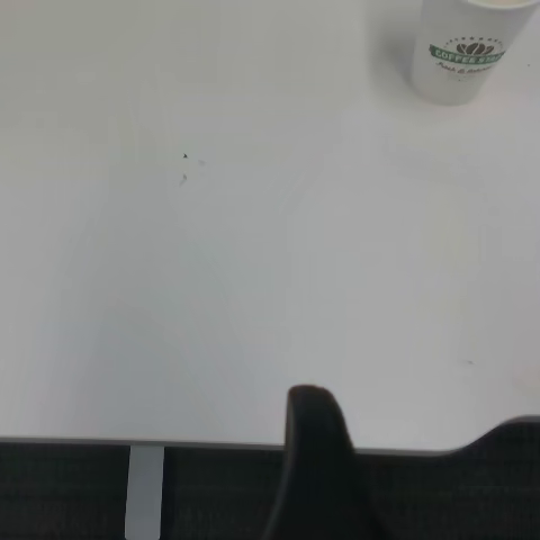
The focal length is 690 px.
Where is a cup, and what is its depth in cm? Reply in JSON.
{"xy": [466, 36], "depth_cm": 50.6}
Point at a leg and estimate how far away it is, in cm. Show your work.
Position in the image: (143, 505)
Edges: (127, 492), (161, 494)
Apparent span = √((161 - 127)² + (494 - 492)²) = 34 px
Real span ≈ 6.4 cm
Depth = focal length × real span / apparent span = 690 × 6.4 / 34 = 129.9 cm
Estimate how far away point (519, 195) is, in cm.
54.2
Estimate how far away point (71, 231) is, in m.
0.55
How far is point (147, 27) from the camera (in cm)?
63.8
